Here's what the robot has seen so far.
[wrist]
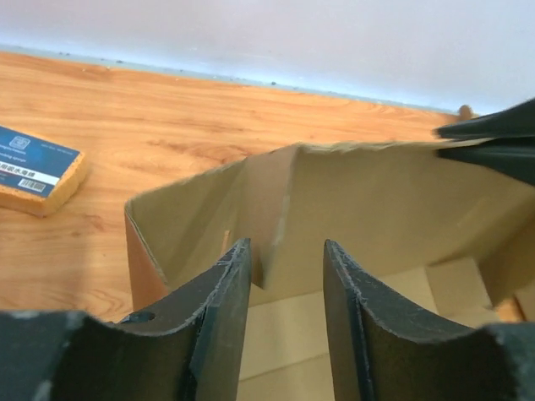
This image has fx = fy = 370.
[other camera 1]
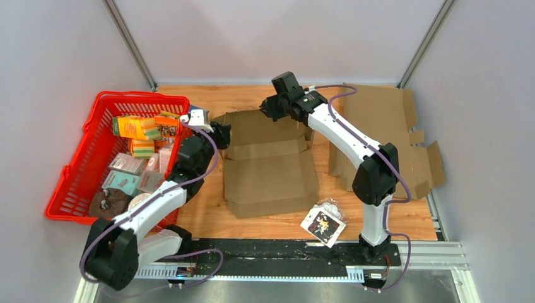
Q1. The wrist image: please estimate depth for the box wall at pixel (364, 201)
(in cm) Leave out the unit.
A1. 22

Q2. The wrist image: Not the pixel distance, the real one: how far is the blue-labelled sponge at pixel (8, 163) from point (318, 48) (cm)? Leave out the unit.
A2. 43

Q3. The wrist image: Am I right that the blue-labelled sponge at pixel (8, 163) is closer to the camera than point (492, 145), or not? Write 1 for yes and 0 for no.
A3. 0

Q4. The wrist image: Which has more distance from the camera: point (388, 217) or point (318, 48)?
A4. point (318, 48)

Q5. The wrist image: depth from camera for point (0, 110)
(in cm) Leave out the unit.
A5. 41

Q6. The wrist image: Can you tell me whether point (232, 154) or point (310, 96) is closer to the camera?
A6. point (232, 154)

